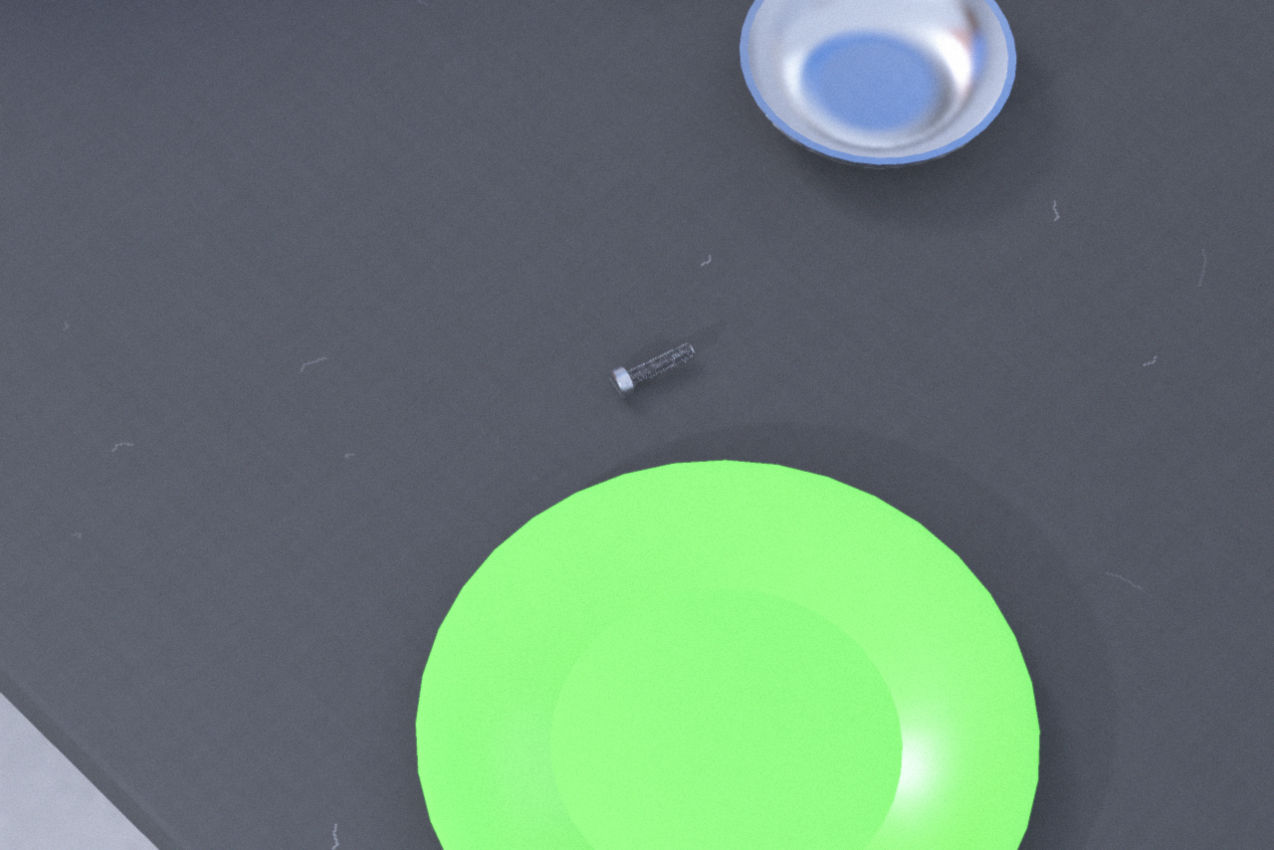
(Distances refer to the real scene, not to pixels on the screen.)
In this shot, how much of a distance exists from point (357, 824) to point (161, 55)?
1.062 ft

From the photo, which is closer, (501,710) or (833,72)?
(501,710)

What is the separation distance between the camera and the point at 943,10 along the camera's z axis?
1.239 meters

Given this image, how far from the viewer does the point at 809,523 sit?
112.1 cm

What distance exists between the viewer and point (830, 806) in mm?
1075

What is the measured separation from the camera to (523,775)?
1074 millimetres

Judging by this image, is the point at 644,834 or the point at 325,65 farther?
the point at 325,65

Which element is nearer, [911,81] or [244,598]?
[244,598]

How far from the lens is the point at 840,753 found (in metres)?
1.085

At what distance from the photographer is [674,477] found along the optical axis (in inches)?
44.35

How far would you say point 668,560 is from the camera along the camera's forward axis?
1117 millimetres

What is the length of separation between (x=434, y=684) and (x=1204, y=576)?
0.864 feet

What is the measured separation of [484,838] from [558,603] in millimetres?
90

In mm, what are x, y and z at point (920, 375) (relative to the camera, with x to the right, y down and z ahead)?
(99, -17, 1167)

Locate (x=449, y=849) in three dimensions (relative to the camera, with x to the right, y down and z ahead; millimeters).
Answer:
(-59, 134, 1053)

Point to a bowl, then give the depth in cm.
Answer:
(879, 75), 123.1 cm

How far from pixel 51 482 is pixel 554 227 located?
7.96 inches

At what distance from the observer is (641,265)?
3.904 ft
